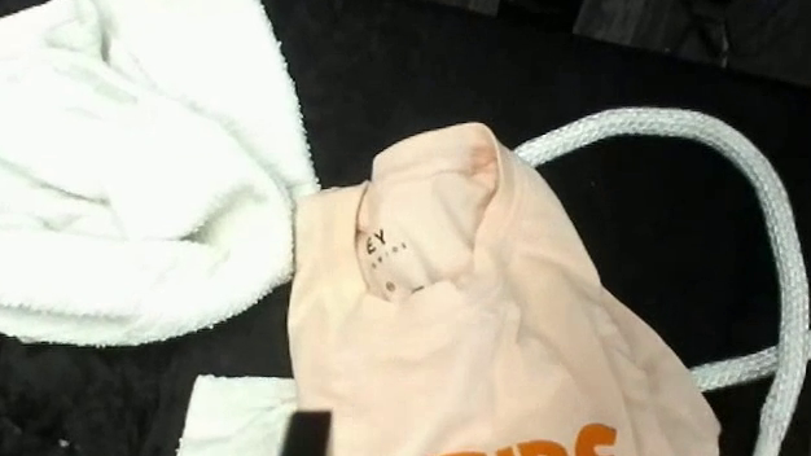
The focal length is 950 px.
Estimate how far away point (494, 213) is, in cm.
46.2
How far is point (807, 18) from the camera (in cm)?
144.3
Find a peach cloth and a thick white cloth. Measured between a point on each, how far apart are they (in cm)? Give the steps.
Peach cloth: pixel (524, 421), depth ≈ 42.6 cm
Thick white cloth: pixel (102, 233), depth ≈ 48.6 cm
Gap in the image plane ≈ 22.6 cm
Depth gap = 48.6 - 42.6 = 6.0 cm
Straight-line distance = √(gap in the image plane² + depth gap²) = √(22.6² + 6.0²) = 23.4 cm
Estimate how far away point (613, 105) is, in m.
0.507
